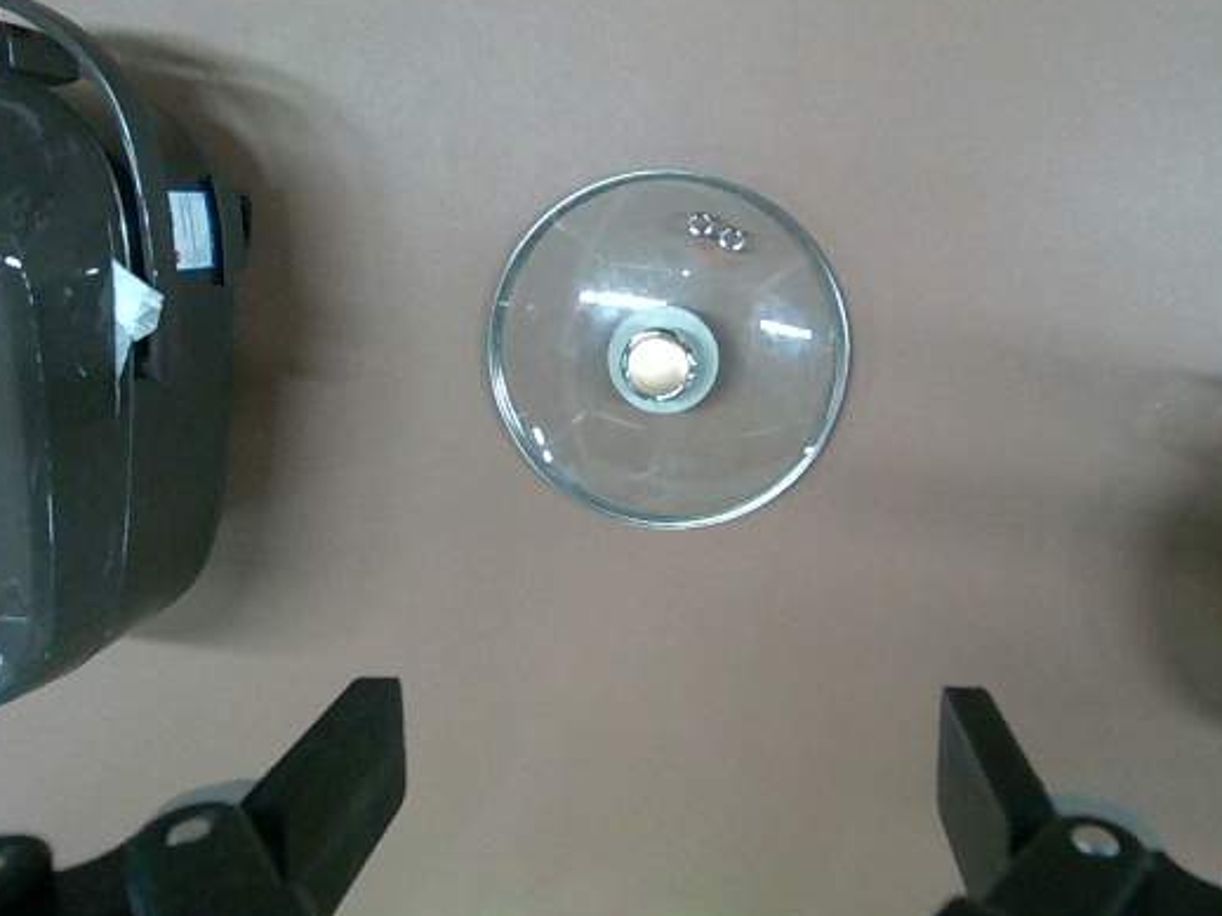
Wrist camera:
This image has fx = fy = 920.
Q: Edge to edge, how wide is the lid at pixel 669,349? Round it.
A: approximately 9 in
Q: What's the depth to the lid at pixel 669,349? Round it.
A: approximately 22 in
